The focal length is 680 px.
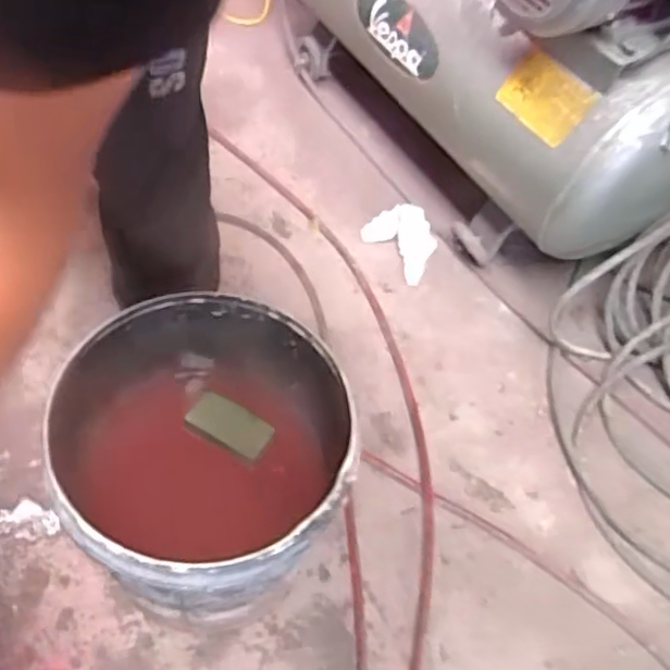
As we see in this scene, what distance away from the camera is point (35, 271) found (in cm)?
31.5

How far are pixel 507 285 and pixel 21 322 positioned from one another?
1.04 metres

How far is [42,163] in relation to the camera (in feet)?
0.98

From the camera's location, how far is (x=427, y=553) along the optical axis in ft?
3.15

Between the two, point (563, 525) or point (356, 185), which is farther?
point (356, 185)

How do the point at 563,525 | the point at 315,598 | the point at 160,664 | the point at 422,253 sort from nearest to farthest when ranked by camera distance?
the point at 160,664 < the point at 315,598 < the point at 563,525 < the point at 422,253

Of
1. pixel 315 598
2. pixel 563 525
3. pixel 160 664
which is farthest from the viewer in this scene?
pixel 563 525

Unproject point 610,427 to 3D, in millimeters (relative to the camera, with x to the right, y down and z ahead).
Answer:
(432, 153, 1142)

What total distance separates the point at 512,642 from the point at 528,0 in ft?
2.70

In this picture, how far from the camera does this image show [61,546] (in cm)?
88.3

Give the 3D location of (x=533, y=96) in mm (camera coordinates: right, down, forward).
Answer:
(270, -333, 1010)

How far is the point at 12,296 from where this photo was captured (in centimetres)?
31.5

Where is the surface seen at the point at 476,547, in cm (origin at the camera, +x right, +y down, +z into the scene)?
(19.4, 30.6, 98.6)

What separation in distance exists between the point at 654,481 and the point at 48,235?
1.03 metres

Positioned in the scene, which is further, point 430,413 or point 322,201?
point 322,201

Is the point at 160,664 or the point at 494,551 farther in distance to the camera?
the point at 494,551

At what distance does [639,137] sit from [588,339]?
14.25 inches

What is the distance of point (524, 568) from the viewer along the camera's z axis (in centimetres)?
98.4

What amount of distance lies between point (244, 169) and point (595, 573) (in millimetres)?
947

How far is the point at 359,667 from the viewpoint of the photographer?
2.860 feet

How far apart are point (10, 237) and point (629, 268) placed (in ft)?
3.64

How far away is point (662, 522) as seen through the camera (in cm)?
105.3

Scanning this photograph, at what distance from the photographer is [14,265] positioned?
311 millimetres
